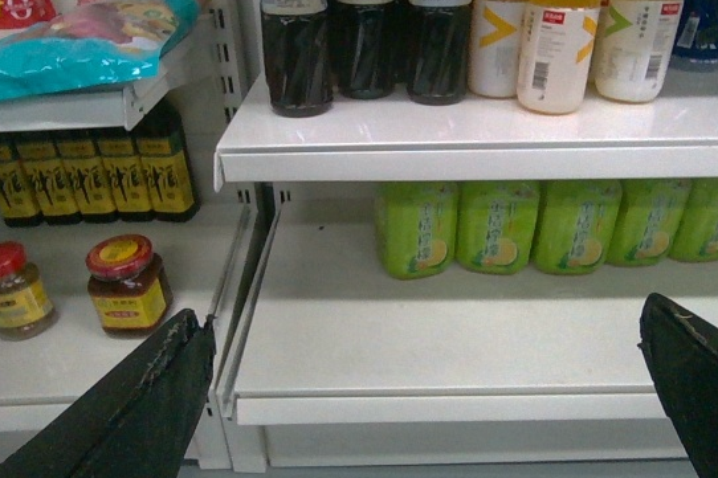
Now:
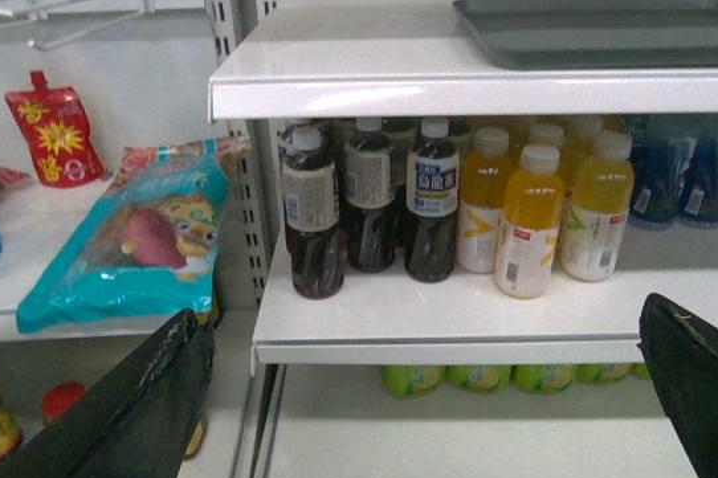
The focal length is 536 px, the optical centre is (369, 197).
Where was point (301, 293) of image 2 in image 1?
[280, 112]
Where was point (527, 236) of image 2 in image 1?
[561, 18]
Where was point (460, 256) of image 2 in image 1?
[473, 78]
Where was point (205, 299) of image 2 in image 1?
[151, 67]
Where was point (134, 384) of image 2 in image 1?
on the gripper
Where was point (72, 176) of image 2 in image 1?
[16, 14]
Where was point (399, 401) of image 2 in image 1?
[400, 283]
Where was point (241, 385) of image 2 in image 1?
[218, 265]
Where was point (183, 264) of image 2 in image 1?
[128, 41]
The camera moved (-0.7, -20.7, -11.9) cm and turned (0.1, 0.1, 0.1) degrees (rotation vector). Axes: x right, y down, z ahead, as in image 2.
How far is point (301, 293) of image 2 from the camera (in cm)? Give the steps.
Match in image 1: (280, 112)
Lens distortion: small
Without the rotation = (280, 112) rotated by (-0.1, -0.1, -0.1) degrees = (279, 113)
Shift in y = 113 - 293 = -180 px
Pixels from centre = 113 - 197 = -84 px
Depth = (focal length · move down - pixels from centre · move ahead) / shift = (536 · (-20.7) - (-84) · (-11.9)) / (-180) = (-11095.2 - 999.6) / (-180) = -12094.8 / (-180) = 67.2 cm
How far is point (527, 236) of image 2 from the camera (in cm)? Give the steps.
Match in image 1: (561, 18)
Lens distortion: small
Without the rotation = (561, 18) rotated by (-0.1, -0.1, -0.1) degrees = (560, 19)
Shift in y = 19 - 236 = -217 px
Pixels from centre = 19 - 197 = -178 px
Depth = (focal length · move down - pixels from centre · move ahead) / shift = (536 · (-20.7) - (-178) · (-11.9)) / (-217) = (-11095.2 - 2118.2) / (-217) = -13213.4 / (-217) = 60.9 cm
